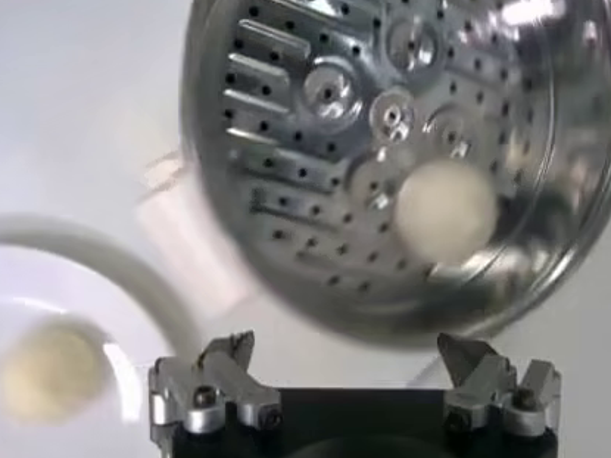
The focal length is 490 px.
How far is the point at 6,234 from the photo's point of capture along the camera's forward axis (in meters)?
0.422

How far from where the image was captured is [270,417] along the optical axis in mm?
145

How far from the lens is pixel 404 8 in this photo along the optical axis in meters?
0.339

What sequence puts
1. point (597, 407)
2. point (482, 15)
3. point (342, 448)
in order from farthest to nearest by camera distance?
point (597, 407)
point (482, 15)
point (342, 448)

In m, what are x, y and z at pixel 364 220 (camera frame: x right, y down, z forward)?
(0.043, -0.006, 0.353)

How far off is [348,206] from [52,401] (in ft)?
1.055

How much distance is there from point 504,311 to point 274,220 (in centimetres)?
16.3

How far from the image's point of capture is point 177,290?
464mm

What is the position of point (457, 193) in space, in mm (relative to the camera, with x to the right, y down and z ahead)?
(105, -24, 333)

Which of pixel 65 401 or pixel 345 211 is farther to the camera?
pixel 65 401

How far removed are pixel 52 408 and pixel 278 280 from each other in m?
0.291

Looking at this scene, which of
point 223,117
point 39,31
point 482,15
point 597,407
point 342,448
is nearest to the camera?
point 342,448

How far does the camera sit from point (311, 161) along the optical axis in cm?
33.8

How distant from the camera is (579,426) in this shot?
0.612 m

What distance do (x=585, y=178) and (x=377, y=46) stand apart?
0.172 m

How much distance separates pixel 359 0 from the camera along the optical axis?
13.06 inches

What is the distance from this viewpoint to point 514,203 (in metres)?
0.375

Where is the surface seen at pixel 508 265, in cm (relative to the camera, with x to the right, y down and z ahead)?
(14.6, 2.6, 34.5)

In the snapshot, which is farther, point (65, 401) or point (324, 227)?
point (65, 401)

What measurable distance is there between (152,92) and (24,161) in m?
0.122

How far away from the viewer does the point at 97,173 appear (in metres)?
0.437

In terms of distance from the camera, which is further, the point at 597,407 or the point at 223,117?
the point at 597,407

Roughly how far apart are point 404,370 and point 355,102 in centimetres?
32.3
